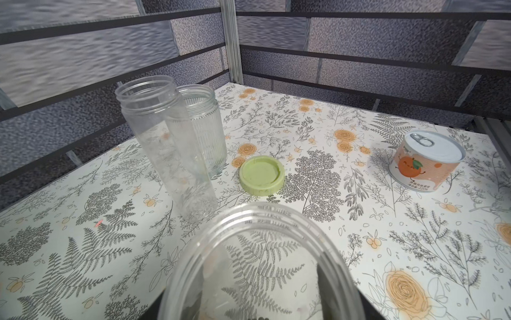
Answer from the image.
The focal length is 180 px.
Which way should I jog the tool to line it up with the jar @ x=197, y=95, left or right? left
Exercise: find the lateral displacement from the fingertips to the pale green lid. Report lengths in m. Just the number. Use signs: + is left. -0.007
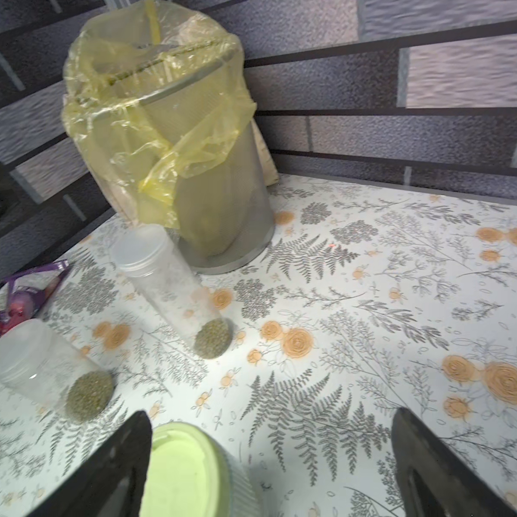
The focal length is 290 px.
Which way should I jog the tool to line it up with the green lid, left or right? left
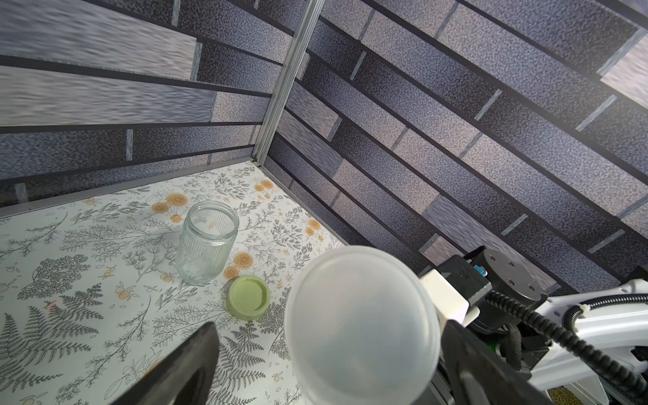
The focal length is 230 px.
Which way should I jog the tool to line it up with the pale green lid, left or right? left
